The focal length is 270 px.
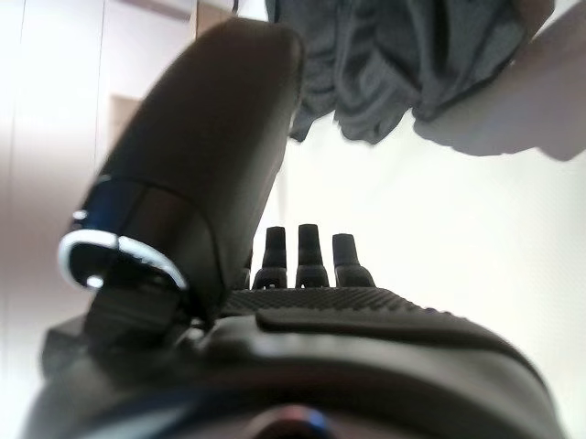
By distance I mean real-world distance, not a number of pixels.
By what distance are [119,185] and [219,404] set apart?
0.157 feet

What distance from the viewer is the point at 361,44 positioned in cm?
23.3

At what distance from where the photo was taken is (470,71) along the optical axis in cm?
20.2

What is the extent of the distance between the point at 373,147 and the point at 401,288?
0.155m

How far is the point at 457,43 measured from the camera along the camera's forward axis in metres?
0.196

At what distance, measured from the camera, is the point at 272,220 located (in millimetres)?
494

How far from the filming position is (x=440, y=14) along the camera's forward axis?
191 millimetres

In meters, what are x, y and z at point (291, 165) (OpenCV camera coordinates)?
(0.033, -0.085, 0.445)

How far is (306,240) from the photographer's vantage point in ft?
0.474

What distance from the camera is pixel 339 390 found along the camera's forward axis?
0.051 meters

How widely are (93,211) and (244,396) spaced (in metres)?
0.048

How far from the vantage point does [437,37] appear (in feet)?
0.643

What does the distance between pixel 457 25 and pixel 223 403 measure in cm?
25.7

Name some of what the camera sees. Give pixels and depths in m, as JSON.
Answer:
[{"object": "black garment", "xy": [402, 63], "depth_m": 0.217}]

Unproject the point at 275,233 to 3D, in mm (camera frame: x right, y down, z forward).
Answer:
(2, 9, 155)
